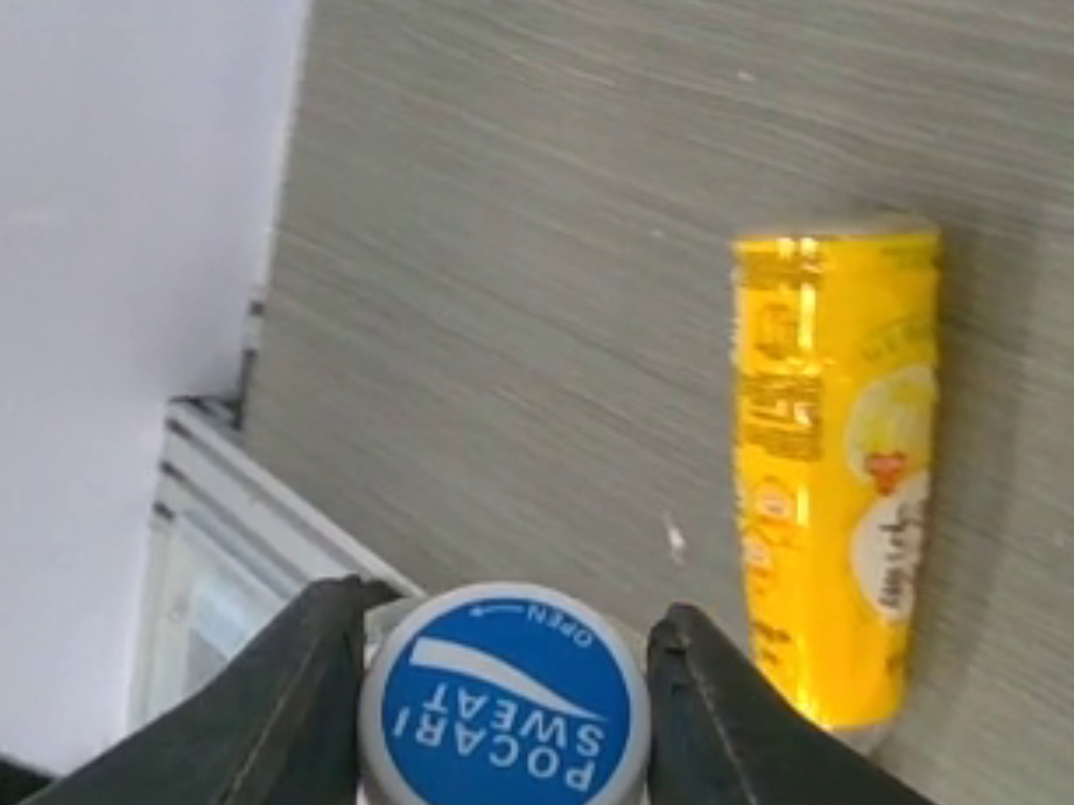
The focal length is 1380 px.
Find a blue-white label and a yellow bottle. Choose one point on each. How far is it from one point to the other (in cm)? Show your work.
Blue-white label: at (505, 712), depth ≈ 12.9 cm
Yellow bottle: at (830, 302), depth ≈ 43.3 cm
Difference in the image plane ≈ 12.2 cm
Depth difference = 43.3 − 12.9 = 30.4 cm
Total distance = √(difference in the image plane² + depth difference²) = √(12.2² + 30.4²) = 32.8 cm
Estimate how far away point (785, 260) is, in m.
0.44
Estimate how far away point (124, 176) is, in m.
0.77
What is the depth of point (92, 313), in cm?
80.0
